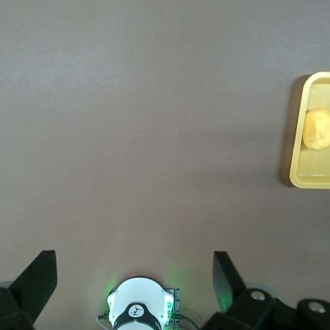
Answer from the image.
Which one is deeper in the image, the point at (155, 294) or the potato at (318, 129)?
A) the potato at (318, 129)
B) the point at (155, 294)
B
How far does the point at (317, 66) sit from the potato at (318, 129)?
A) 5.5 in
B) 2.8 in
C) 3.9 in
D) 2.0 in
A
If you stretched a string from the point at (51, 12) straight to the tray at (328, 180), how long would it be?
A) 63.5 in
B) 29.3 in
B
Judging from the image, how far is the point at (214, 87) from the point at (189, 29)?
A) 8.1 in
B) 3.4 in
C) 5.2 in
C
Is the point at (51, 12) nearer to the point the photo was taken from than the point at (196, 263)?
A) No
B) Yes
B
